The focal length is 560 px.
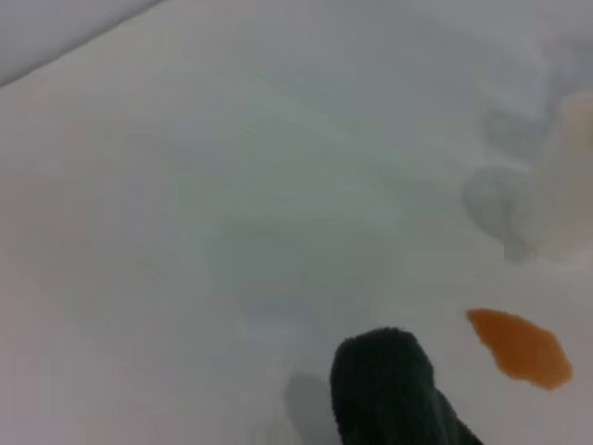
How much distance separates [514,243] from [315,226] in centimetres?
12.2

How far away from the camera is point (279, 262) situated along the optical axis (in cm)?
29.6

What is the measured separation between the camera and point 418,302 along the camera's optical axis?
0.296 m

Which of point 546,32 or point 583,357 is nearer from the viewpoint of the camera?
point 583,357

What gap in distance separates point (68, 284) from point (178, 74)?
18.4 centimetres

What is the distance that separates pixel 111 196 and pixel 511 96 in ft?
1.057

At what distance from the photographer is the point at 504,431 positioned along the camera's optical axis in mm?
256

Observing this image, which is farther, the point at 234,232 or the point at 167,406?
the point at 234,232

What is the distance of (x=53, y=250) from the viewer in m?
0.274

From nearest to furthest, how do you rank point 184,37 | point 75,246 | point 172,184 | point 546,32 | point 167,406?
point 167,406 < point 75,246 < point 172,184 < point 184,37 < point 546,32

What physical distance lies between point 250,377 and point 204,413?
25 millimetres

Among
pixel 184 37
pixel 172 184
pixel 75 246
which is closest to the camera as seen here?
pixel 75 246

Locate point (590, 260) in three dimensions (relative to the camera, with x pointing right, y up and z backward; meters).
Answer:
(0.180, -0.022, -0.341)

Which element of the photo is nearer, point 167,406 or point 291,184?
point 167,406

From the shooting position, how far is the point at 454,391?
264 mm

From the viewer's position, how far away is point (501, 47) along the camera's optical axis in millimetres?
508

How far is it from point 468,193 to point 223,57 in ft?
0.653

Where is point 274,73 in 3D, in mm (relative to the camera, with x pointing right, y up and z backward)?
(-11, 111, -413)

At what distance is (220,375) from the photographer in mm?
248

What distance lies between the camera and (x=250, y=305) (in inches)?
10.82

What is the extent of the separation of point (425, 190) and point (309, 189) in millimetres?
76

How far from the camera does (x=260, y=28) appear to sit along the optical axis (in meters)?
0.452

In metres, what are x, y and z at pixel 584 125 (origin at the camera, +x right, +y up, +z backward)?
(0.162, 0.055, -0.314)
